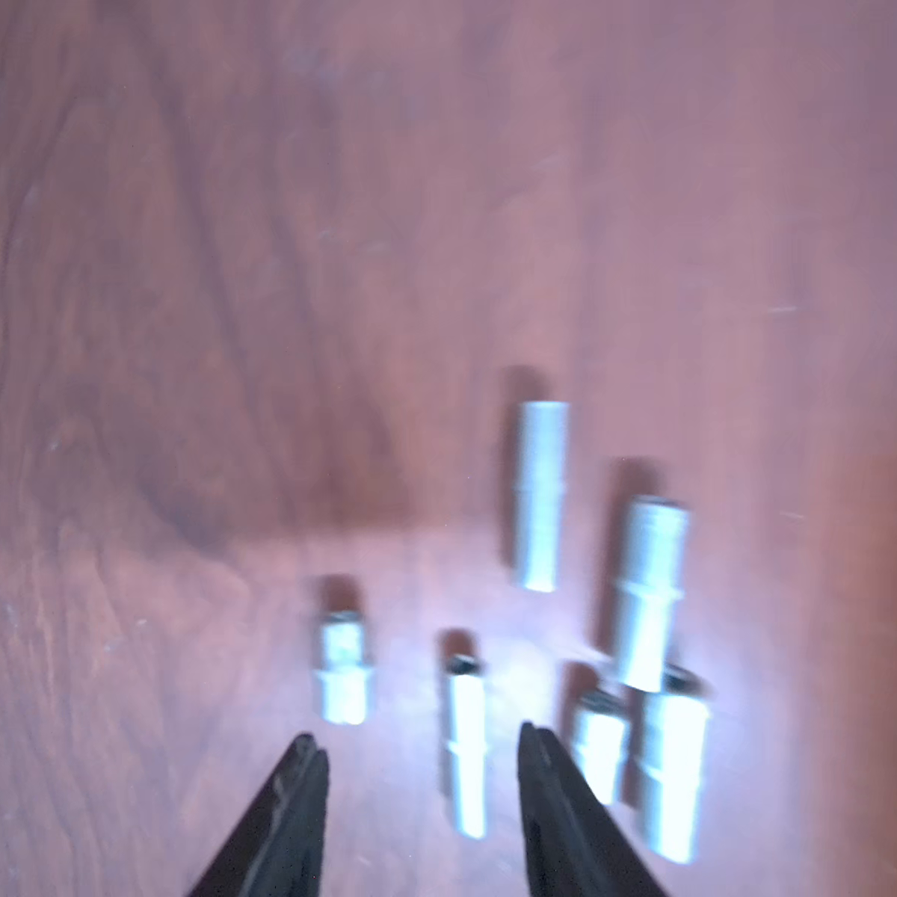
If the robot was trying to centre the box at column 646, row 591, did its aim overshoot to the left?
yes
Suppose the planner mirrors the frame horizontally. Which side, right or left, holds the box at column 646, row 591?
left
